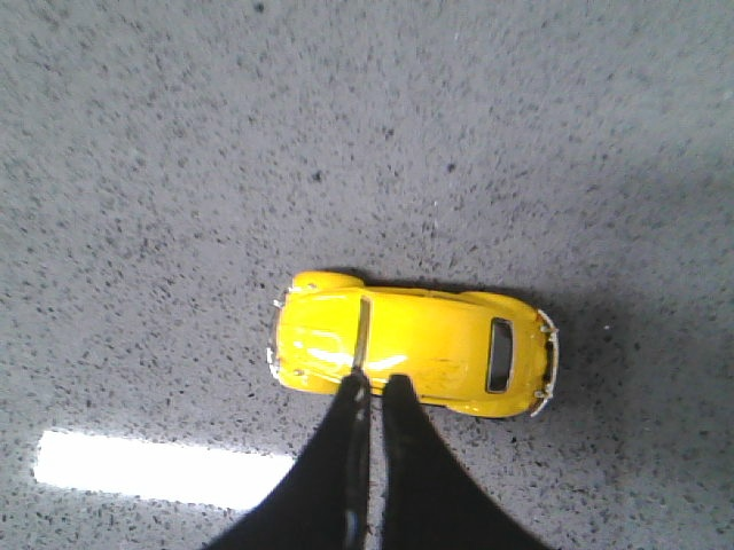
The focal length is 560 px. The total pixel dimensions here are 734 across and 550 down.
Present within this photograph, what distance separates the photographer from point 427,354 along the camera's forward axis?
0.198m

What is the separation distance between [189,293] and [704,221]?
0.731ft

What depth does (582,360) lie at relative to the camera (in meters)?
0.231

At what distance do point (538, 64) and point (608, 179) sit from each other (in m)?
0.061

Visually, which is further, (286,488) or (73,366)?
(73,366)

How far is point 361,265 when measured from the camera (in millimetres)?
246

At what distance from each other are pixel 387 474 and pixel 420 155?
0.188m

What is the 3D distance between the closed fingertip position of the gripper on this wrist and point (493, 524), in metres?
0.052

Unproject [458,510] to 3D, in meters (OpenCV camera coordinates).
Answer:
(0.011, 0.031, 0.070)

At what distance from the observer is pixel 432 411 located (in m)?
0.233

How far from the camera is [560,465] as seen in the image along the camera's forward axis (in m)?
0.224

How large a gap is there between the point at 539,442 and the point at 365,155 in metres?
0.143

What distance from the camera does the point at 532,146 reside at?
249 millimetres

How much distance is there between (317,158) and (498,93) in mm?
87

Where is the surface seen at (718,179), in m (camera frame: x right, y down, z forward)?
(0.146, -0.035, 0.238)

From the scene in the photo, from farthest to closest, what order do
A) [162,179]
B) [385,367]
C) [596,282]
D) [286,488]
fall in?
1. [162,179]
2. [596,282]
3. [385,367]
4. [286,488]

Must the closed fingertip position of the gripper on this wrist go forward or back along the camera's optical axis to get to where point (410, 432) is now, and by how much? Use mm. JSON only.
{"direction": "back", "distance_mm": 28}

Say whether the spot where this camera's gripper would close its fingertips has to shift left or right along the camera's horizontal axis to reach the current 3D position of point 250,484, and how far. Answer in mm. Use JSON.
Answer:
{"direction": "left", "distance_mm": 51}

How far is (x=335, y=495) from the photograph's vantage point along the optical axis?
0.073 m

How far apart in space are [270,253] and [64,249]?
0.096m

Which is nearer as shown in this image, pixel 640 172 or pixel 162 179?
pixel 640 172

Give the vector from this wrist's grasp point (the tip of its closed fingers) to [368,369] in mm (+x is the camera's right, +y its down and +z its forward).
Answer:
(-2, 7, 86)

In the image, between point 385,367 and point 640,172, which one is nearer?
point 385,367

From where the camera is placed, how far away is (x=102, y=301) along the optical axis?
255mm

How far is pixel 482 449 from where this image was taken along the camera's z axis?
228 mm

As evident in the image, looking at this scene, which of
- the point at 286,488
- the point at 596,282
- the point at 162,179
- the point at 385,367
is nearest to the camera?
the point at 286,488

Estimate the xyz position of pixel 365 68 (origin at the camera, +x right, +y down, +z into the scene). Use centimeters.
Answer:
(-0.3, -9.1, 26.4)
